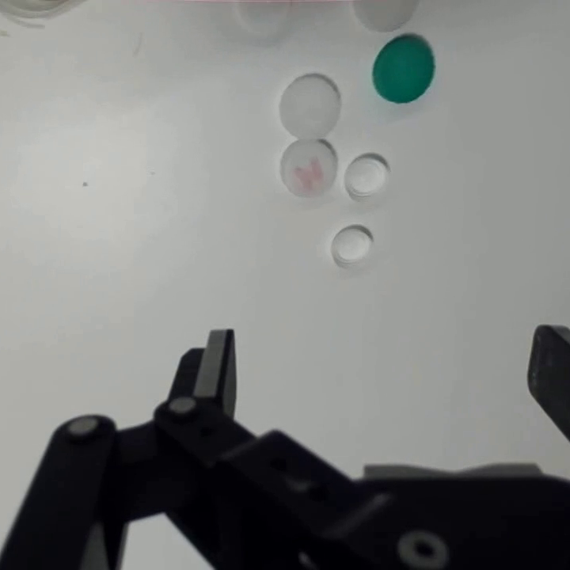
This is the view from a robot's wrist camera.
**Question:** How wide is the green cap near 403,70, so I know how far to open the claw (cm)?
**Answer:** Approx. 4.1 centimeters.

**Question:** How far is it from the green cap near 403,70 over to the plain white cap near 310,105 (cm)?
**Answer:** Approx. 6.4 centimeters.

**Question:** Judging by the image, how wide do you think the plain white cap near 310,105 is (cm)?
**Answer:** Approx. 4.2 centimeters.

